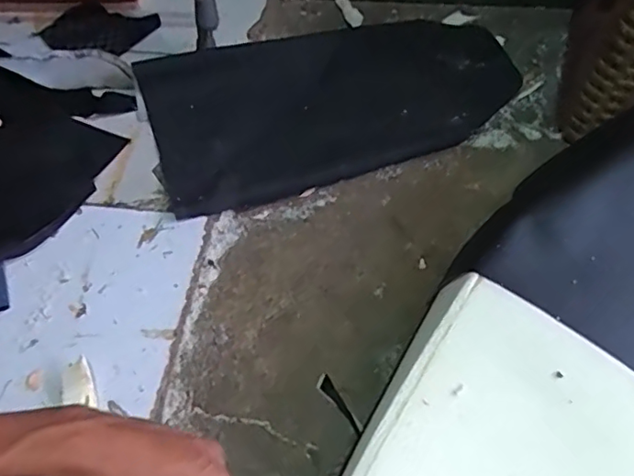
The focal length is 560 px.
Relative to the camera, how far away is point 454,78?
33.17 inches

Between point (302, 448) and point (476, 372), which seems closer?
point (476, 372)

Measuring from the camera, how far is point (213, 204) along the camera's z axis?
0.706 metres

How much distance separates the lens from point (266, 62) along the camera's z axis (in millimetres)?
816

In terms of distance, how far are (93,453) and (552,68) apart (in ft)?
2.543

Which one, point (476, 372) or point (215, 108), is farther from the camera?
point (215, 108)

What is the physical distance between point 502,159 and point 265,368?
0.414 meters

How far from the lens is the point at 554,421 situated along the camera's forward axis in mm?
460

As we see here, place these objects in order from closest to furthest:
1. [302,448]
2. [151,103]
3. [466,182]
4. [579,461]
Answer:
[579,461] < [302,448] < [466,182] < [151,103]

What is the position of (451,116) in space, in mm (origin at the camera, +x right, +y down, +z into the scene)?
(190, -170, 795)

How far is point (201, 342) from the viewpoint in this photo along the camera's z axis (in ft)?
2.054

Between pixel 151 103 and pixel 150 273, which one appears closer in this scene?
pixel 150 273

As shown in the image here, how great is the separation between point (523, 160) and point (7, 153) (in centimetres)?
69.2

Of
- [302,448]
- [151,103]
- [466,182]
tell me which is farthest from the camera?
[151,103]

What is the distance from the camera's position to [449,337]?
50.1 cm

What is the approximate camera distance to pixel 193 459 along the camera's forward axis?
37.7 centimetres

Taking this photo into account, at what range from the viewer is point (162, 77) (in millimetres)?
820

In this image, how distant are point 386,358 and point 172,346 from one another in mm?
233

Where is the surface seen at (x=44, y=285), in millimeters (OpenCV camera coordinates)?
(-311, 55, 645)

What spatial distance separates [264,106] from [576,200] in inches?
16.41

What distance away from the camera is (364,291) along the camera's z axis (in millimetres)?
651

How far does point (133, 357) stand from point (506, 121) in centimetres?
57.3

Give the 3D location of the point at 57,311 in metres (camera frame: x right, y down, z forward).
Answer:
(-0.290, 0.082, 0.630)
